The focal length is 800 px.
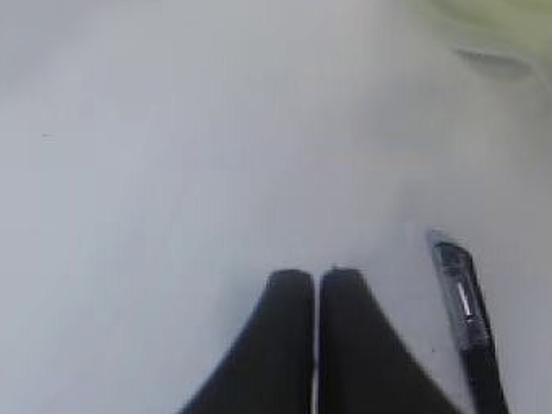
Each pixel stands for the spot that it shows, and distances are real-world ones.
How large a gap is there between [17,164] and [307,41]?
109 mm

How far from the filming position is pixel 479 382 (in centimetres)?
29.2

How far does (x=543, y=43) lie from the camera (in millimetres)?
315

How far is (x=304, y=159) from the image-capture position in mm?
285

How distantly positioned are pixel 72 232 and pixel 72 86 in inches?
1.88

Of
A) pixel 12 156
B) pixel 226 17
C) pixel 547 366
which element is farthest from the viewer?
pixel 547 366

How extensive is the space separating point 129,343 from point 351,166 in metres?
0.098

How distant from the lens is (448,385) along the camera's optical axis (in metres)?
0.295

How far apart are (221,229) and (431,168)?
0.084 m

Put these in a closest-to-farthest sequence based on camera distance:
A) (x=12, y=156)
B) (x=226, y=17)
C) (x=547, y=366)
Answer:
(x=12, y=156) → (x=226, y=17) → (x=547, y=366)

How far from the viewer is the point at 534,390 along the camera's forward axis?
30.4 centimetres

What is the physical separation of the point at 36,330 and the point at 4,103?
0.072 meters

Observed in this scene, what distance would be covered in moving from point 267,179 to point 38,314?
86 millimetres

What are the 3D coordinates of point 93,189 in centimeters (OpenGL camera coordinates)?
(-5.9, 0.6, -26.4)

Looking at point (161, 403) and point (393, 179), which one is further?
point (393, 179)

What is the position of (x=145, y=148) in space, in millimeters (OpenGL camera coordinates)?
(-44, 20, -269)

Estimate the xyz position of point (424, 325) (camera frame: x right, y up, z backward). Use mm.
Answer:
(54, -42, -294)

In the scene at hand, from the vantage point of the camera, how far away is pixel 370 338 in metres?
0.097

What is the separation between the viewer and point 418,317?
29.3 centimetres

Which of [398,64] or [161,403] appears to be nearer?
[161,403]

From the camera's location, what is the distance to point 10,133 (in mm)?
257

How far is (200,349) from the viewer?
27.0 cm

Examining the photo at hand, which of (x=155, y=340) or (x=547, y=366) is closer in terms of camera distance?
(x=155, y=340)
